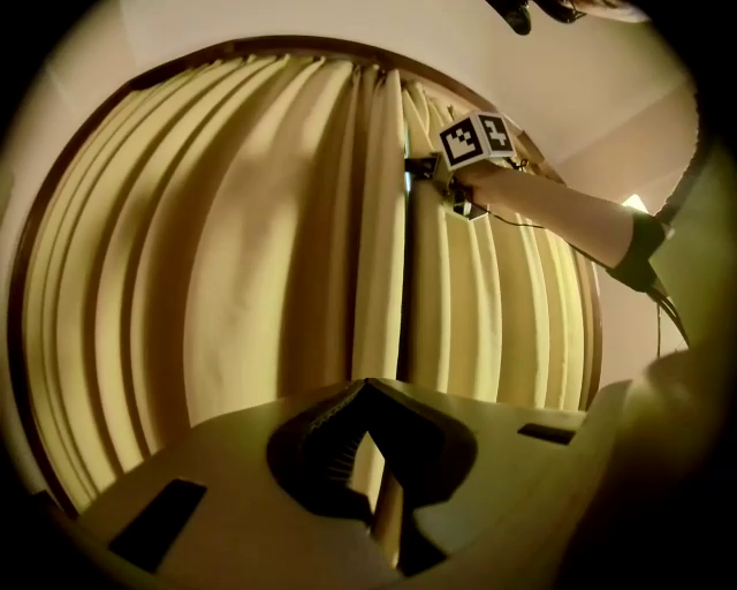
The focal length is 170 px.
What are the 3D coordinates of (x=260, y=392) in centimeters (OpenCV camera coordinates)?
(-12.6, 12.3, 17.3)

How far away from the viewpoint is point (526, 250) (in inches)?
18.05

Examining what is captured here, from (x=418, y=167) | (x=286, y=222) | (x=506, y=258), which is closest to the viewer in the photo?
(x=286, y=222)

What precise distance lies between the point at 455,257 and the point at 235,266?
415 millimetres

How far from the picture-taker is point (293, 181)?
0.24 meters

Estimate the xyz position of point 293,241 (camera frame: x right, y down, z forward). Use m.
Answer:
(-0.103, -0.070, 0.232)

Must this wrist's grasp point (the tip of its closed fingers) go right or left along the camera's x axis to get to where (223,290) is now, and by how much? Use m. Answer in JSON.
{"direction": "left", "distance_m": 0.175}

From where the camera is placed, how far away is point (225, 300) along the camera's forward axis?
0.562 ft

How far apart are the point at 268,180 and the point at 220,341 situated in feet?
0.77

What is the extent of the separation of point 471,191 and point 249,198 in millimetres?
337

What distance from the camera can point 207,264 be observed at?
171 mm

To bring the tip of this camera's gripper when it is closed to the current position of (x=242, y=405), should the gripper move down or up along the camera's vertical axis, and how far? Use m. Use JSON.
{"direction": "down", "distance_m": 0.080}

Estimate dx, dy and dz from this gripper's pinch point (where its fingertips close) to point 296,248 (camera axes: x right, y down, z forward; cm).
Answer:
(-10.9, -11.6, 13.1)

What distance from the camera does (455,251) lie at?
0.38 m

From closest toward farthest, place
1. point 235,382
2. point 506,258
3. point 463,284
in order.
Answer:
1. point 235,382
2. point 463,284
3. point 506,258

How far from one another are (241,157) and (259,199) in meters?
0.10

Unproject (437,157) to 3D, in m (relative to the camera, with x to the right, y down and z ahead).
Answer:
(0.121, -0.228, 0.242)

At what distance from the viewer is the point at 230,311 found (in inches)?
6.78

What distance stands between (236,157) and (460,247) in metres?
0.48

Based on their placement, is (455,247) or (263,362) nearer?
(263,362)

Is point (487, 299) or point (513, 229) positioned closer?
point (487, 299)

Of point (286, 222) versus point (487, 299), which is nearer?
point (286, 222)

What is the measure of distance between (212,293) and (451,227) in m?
0.47

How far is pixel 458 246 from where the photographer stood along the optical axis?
0.38 meters

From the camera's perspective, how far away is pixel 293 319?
233 mm

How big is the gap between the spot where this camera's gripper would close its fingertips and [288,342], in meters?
0.16

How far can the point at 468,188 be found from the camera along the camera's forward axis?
0.766ft
